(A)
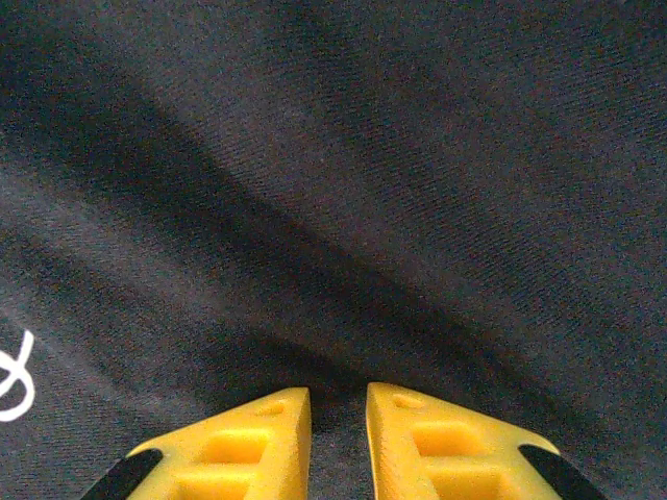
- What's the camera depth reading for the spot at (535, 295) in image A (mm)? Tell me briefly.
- Somewhere near 82 millimetres.
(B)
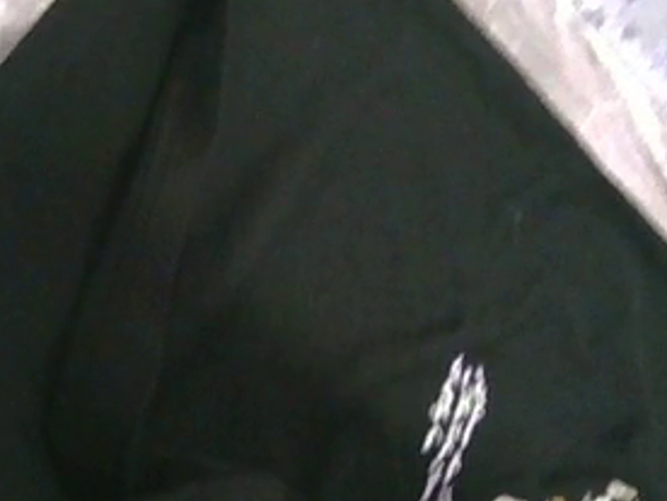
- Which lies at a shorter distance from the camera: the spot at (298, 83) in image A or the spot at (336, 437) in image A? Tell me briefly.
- the spot at (298, 83) in image A
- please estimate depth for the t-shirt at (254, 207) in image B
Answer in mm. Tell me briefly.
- Close to 369 millimetres.
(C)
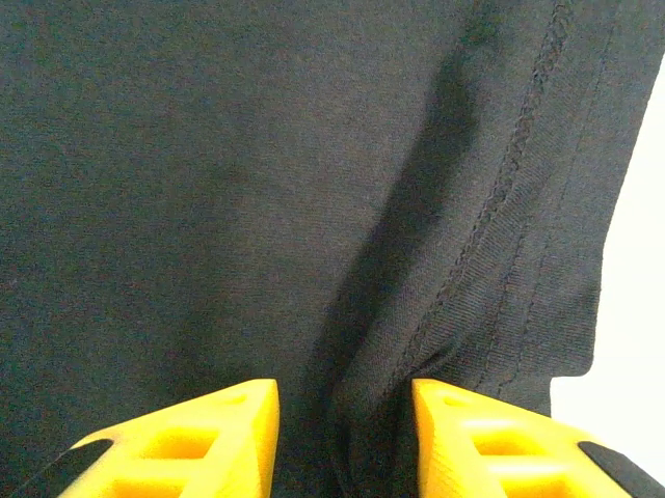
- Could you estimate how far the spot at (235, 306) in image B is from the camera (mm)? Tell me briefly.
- 354 millimetres.
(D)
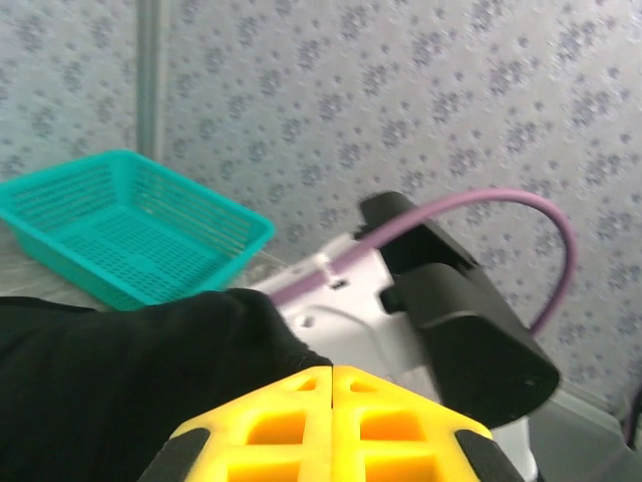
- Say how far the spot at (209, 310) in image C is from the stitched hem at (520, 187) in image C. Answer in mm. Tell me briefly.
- It's about 82 millimetres.
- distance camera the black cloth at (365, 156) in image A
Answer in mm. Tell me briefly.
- Roughly 75 millimetres.
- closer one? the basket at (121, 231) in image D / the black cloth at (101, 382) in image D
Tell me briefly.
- The black cloth is closer.
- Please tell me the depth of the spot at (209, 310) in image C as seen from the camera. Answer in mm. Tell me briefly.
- 102 millimetres or so.
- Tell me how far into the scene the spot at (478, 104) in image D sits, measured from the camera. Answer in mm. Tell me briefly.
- It's 564 millimetres away.
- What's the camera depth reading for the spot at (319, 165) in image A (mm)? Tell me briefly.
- Close to 76 millimetres.
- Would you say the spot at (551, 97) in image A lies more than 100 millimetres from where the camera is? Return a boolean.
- false
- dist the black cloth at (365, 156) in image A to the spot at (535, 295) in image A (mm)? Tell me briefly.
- I get 44 millimetres.
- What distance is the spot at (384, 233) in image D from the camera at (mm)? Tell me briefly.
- I'd say 190 millimetres.
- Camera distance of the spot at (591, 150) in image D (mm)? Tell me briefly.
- The camera is 534 millimetres from the spot at (591, 150) in image D.
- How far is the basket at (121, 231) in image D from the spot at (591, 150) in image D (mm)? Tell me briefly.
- roughly 754 millimetres
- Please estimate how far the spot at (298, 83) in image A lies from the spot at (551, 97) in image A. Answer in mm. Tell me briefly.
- Approximately 43 millimetres.
